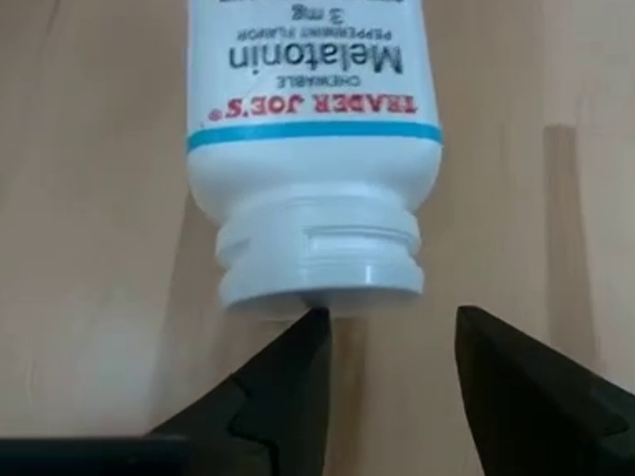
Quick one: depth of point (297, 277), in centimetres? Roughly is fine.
9 cm
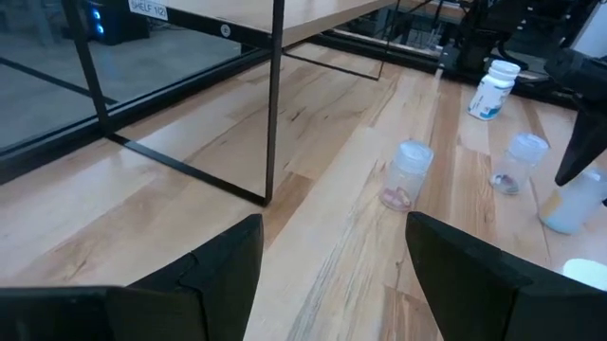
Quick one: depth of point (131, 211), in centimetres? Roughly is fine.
25 cm
